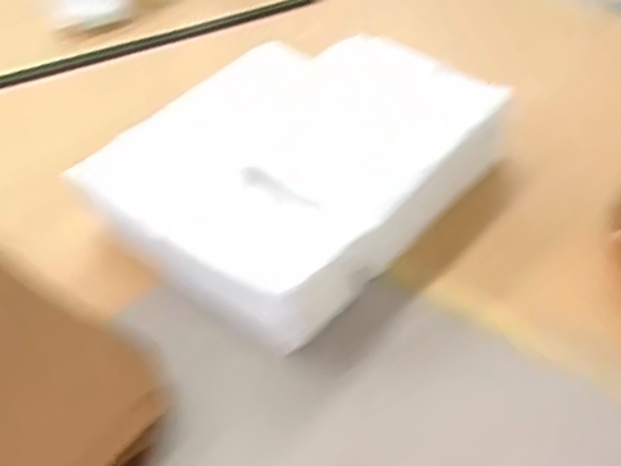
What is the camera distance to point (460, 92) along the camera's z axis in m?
0.527

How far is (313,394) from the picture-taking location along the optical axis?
1.438ft

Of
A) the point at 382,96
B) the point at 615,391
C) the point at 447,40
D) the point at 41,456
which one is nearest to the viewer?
the point at 41,456

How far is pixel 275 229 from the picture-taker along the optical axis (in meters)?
0.455

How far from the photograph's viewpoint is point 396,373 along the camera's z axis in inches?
17.86

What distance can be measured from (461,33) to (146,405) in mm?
425

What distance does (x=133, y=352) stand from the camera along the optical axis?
0.434 m

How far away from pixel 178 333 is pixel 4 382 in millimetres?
93

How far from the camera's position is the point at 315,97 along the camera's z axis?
522 millimetres

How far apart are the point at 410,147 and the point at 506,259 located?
0.093 meters

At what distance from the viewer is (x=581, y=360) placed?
17.71 inches

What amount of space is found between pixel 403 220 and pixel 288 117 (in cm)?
10.2

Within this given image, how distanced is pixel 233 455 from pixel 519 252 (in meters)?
0.217

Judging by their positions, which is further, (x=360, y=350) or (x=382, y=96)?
(x=382, y=96)

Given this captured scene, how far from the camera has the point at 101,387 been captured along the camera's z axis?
422 millimetres

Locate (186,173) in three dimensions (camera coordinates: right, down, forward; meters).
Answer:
(-0.077, -0.037, 0.486)

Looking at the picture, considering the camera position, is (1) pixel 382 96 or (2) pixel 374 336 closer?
(2) pixel 374 336

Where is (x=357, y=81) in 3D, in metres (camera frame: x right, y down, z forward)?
(0.033, -0.104, 0.536)

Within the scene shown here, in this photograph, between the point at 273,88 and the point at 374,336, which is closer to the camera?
the point at 374,336

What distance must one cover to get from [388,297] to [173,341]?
0.131 meters

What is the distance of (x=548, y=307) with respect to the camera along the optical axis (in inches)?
18.41

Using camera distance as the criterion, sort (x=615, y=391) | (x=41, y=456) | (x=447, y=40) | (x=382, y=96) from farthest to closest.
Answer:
(x=447, y=40) → (x=382, y=96) → (x=615, y=391) → (x=41, y=456)

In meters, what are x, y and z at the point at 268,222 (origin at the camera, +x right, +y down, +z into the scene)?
(-0.025, -0.006, 0.459)
